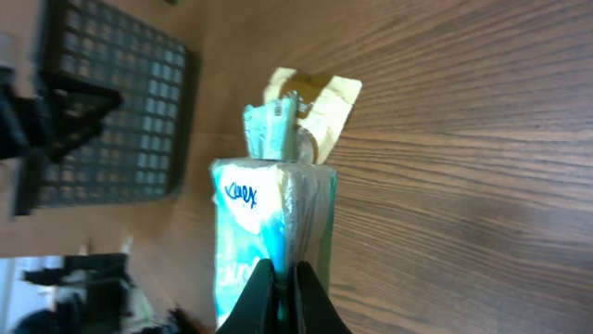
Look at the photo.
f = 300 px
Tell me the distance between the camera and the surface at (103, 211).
35.7 inches
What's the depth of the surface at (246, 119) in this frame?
15.5 inches
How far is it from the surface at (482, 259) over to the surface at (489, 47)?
6.6 inches
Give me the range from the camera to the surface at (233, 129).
20.9 inches
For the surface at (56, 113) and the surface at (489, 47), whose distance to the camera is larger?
the surface at (56, 113)
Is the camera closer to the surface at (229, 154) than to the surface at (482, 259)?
no
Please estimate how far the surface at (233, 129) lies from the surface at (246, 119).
5.7 inches
